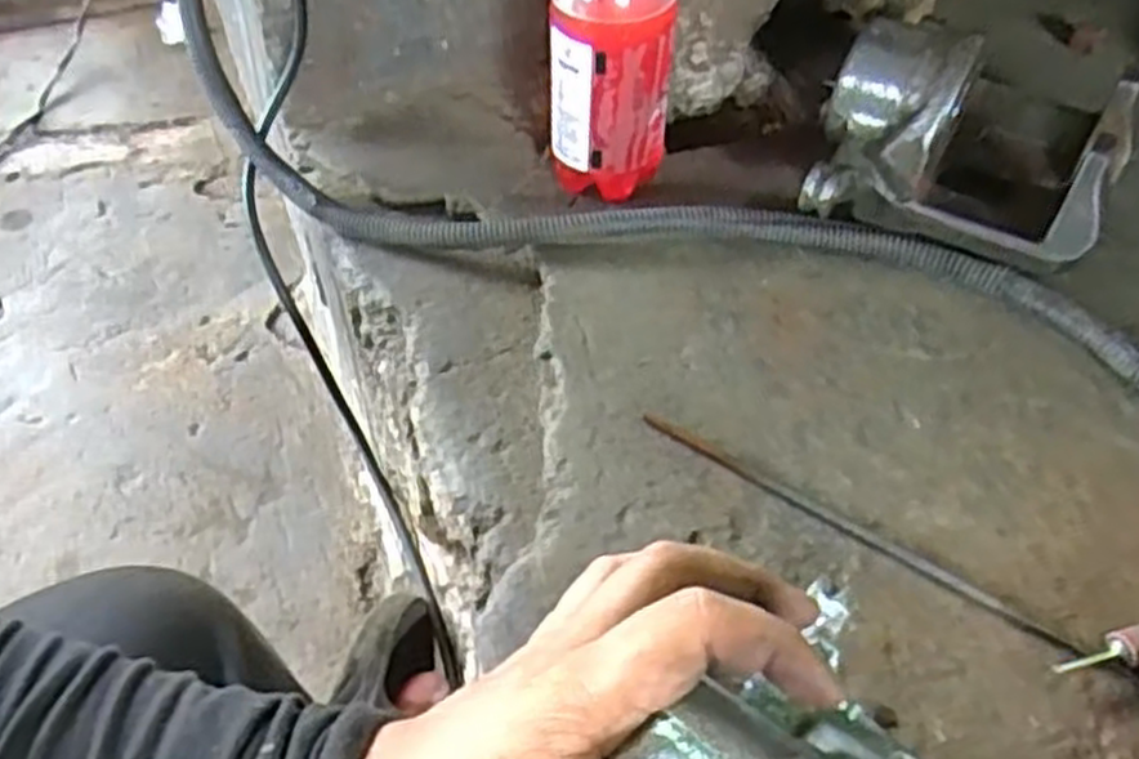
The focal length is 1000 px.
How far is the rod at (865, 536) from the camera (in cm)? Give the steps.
Opposite edges: (644, 419), (1085, 653)
True size ≈ 18.4 cm
Size in the image = √((1085 − 644)² + (653 − 419)²) = 499 px
Depth = focal length × true size ÷ size in the image = 1000 × 18.4 ÷ 499 = 36.9 cm
